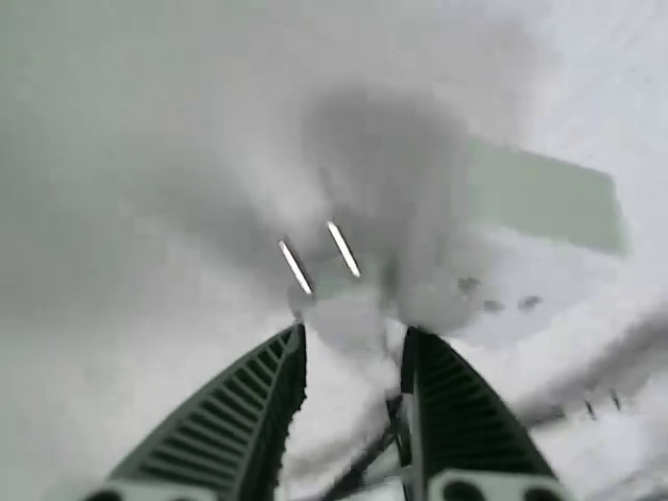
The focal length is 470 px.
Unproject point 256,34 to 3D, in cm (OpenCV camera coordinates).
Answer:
(-1.2, -3.6, 8.0)

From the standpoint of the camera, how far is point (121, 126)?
90mm

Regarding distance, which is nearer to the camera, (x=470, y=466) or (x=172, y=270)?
(x=470, y=466)

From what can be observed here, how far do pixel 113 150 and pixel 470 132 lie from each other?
0.069 m

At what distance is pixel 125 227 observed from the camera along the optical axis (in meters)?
0.103

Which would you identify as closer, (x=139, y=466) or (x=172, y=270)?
(x=139, y=466)

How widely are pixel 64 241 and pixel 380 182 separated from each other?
2.81 inches

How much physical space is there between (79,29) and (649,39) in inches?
3.79

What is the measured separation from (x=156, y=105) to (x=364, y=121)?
0.127 ft

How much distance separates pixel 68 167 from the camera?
96mm

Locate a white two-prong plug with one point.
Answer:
[349, 311]

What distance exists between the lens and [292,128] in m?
0.089

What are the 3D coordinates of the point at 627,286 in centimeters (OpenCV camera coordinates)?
(6.8, 0.9, 10.7)

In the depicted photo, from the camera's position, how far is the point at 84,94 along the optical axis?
0.087m

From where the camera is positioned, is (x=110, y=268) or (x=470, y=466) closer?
(x=470, y=466)

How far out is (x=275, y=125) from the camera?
0.089 meters

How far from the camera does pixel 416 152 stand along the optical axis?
0.300 feet

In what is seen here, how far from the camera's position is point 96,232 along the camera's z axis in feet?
0.343
